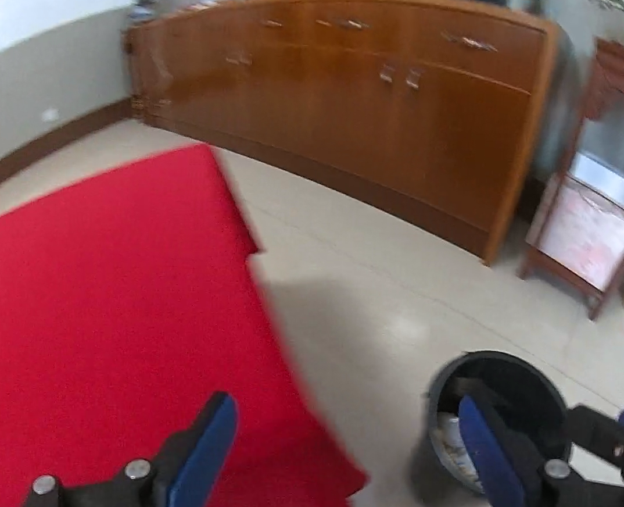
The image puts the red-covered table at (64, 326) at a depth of 270 mm.
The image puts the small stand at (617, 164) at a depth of 862 mm.
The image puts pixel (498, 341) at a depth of 791 mm.
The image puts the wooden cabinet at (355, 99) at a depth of 1079 mm.
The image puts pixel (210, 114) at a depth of 1658 mm.
